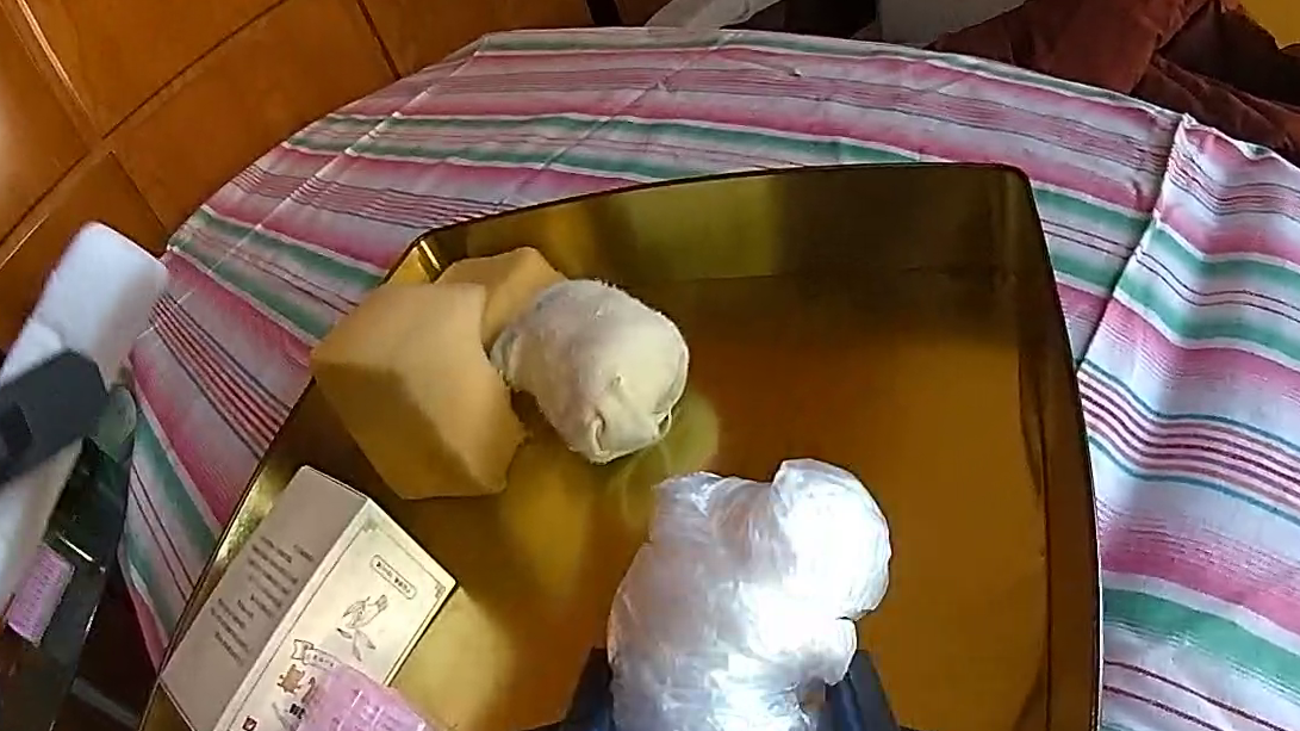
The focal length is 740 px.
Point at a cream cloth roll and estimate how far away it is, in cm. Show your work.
Pixel: (598, 371)
Opposite edges: (545, 418), (654, 310)
Span in pixels = sqrt((654 - 545)^2 + (418 - 310)^2) = 153 px
Physical span: about 5.5 cm
Distance from the camera = focal length * physical span / span in pixels = 740 * 5.5 / 153 = 26.6 cm
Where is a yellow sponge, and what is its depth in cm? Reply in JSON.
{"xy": [420, 395], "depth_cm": 22.9}
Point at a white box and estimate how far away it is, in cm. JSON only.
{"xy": [312, 621], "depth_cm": 19.6}
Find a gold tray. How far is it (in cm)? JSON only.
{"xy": [848, 311], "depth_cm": 28.4}
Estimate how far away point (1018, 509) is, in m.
0.21
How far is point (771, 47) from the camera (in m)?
0.47
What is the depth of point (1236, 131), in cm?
34.5
